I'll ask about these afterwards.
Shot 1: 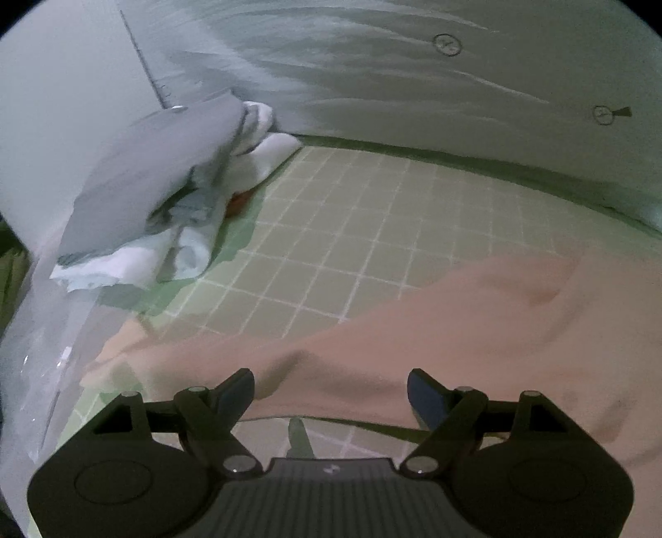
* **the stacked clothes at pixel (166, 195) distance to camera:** 0.224 meters
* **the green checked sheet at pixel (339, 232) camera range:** 0.309 meters
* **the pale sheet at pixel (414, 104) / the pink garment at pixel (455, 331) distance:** 0.273 meters
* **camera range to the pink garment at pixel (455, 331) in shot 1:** 0.223 meters
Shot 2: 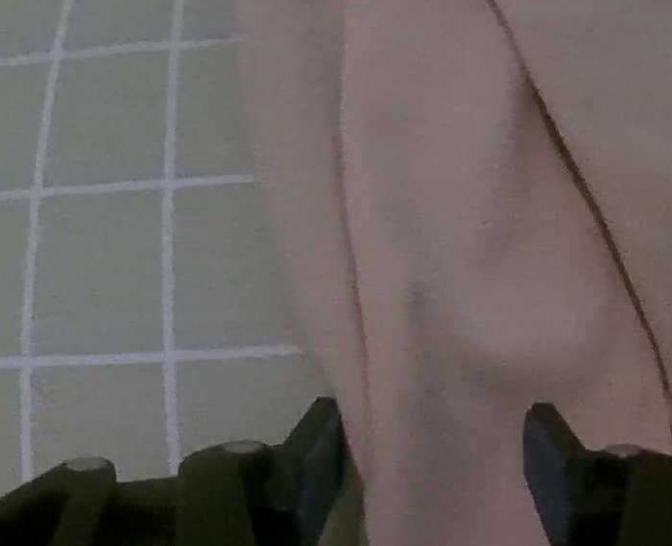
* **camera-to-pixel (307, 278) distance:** 0.180 meters
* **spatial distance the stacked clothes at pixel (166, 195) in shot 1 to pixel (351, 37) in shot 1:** 0.261 meters
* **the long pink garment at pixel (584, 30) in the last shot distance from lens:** 0.189 meters
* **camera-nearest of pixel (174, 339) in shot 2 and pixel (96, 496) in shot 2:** pixel (96, 496) in shot 2
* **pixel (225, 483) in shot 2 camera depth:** 0.095 meters
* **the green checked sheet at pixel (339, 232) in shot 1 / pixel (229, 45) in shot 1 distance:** 0.323 meters
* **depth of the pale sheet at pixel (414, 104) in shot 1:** 0.309 meters
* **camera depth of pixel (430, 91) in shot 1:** 0.284 meters
